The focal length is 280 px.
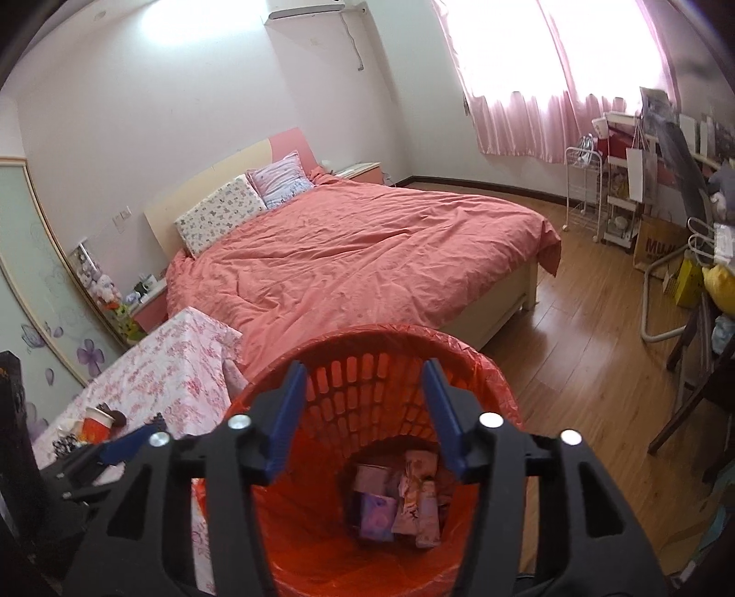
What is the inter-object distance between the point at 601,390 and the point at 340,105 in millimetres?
2941

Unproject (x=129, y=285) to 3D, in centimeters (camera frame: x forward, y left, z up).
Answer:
(178.5, 202.0, 12.5)

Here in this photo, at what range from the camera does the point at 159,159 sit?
160.5 cm

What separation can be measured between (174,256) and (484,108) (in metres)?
2.772

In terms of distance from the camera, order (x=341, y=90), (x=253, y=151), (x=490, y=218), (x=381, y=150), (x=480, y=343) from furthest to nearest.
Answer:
(x=381, y=150), (x=341, y=90), (x=253, y=151), (x=480, y=343), (x=490, y=218)

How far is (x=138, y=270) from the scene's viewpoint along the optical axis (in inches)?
71.07

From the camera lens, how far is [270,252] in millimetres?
1325

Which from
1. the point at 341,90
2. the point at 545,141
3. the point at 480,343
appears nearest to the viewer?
the point at 480,343

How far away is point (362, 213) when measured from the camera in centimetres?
133.6

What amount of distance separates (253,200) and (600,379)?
7.709 ft

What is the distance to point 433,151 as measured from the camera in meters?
2.571

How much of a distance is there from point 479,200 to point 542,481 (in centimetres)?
116.0

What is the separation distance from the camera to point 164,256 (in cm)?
191.2

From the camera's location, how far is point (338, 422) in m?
0.363

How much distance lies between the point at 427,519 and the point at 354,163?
2.864 metres

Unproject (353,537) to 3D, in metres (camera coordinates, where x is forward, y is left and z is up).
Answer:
(0.302, 0.019, -0.342)

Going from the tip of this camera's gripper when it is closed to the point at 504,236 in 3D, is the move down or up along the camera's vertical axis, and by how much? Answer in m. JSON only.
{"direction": "up", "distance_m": 0.244}

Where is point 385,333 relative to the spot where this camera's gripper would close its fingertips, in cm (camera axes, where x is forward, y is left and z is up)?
(15.9, -1.9, 0.3)

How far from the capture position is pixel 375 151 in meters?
2.680

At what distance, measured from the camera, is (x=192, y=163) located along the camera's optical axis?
5.846 ft

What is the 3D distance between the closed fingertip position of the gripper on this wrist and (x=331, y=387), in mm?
221

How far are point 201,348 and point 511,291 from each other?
103.1cm

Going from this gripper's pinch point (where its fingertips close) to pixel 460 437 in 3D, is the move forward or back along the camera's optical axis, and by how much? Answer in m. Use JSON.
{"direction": "back", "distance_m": 0.054}

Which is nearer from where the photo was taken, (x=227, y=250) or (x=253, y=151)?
(x=227, y=250)

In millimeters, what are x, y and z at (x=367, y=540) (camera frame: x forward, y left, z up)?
(294, -2, -340)

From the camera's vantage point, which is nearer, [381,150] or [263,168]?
[263,168]

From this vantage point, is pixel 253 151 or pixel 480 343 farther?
pixel 253 151
